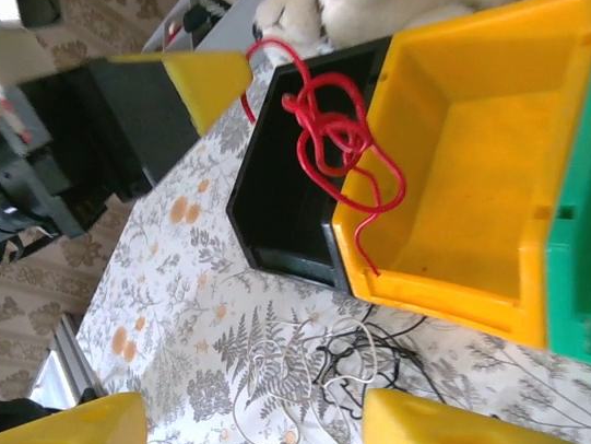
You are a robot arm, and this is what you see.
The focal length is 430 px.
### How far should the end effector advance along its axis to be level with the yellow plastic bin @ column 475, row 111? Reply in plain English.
25.3 centimeters or so.

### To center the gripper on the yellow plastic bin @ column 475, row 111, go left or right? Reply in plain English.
The yellow plastic bin @ column 475, row 111? right.

